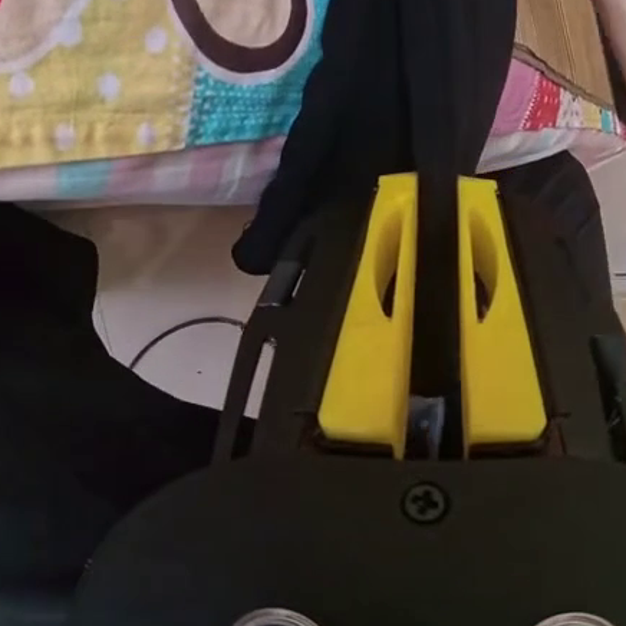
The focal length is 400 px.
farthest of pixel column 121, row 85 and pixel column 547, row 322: pixel column 121, row 85
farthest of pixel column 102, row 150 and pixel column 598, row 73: pixel column 598, row 73
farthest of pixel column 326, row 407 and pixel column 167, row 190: pixel column 167, row 190
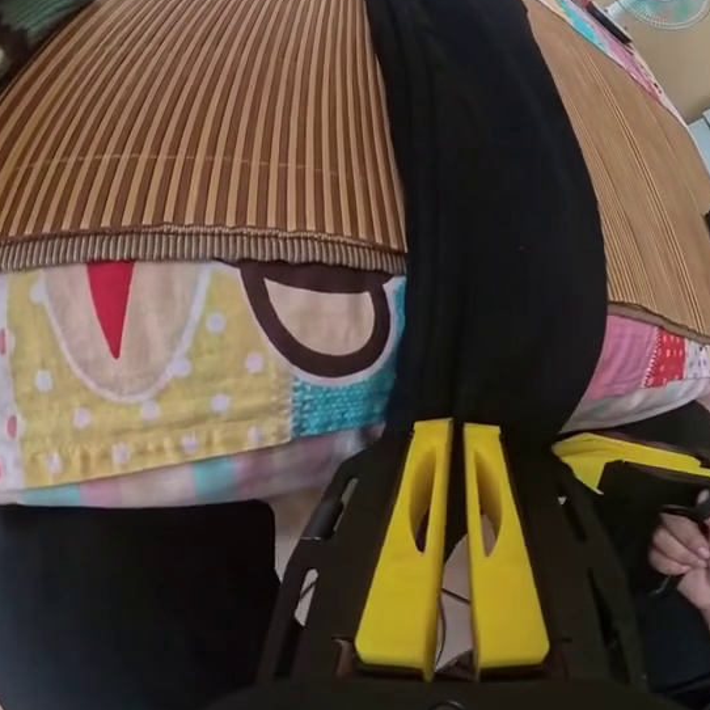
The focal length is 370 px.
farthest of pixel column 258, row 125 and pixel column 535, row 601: pixel column 258, row 125
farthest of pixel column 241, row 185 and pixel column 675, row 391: pixel column 675, row 391
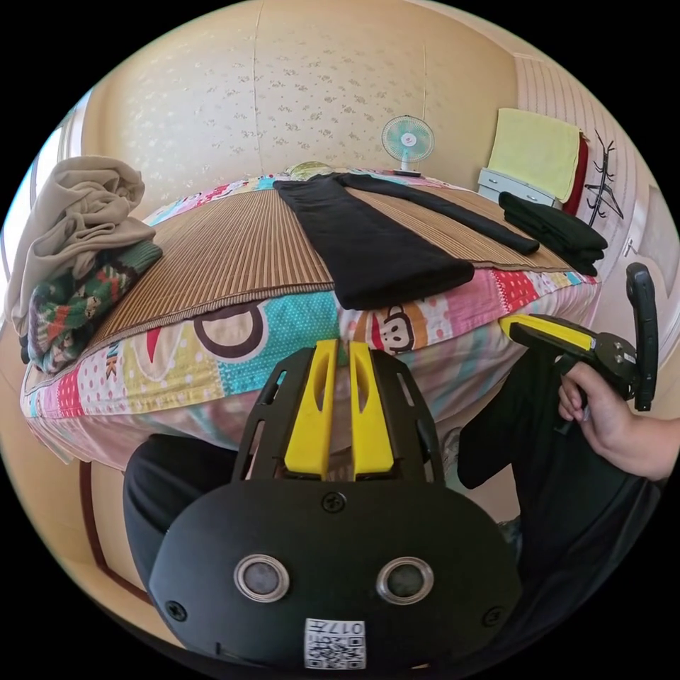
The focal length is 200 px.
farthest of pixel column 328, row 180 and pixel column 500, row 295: pixel column 328, row 180
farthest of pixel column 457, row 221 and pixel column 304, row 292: pixel column 457, row 221
